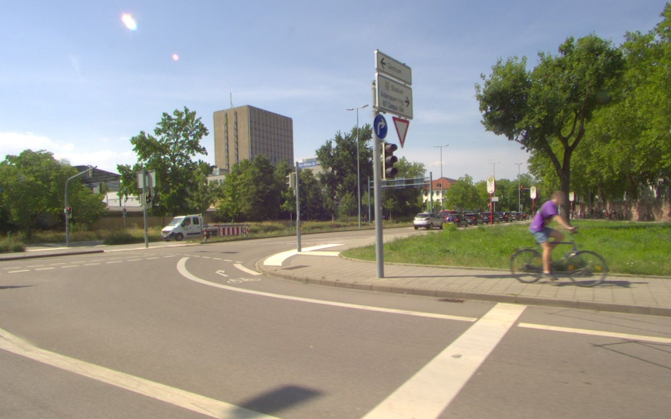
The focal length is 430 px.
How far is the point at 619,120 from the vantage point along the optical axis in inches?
1508

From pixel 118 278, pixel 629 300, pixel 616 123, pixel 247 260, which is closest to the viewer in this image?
pixel 629 300

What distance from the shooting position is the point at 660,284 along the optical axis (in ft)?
28.8

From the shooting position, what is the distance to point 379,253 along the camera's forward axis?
46.2ft

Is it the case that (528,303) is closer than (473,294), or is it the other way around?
(528,303)

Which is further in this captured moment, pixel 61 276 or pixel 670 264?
pixel 61 276

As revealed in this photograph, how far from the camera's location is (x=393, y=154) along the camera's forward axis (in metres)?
10.3

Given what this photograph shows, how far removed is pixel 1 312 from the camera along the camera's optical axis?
24.3 feet

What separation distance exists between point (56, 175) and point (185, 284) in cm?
3388

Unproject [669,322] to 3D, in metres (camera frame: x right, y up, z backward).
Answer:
(4.98, -1.63, -6.43)

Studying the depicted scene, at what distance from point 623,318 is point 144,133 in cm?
5143

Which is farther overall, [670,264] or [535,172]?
[535,172]

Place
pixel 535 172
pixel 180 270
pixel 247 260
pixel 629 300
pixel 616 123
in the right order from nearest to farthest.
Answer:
1. pixel 629 300
2. pixel 180 270
3. pixel 247 260
4. pixel 616 123
5. pixel 535 172

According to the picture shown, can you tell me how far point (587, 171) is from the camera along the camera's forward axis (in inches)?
1925

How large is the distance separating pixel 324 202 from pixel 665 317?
7168cm

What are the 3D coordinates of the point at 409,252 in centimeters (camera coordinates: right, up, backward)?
(250, -139, -1450)

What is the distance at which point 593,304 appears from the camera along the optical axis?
24.1 ft

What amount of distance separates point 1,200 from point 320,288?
126ft

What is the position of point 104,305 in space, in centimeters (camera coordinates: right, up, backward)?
(-435, -175, -797)

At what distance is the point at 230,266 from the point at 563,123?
812 inches

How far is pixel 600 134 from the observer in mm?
43138

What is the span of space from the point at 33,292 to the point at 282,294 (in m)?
5.63

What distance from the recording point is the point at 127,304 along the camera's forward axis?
318 inches
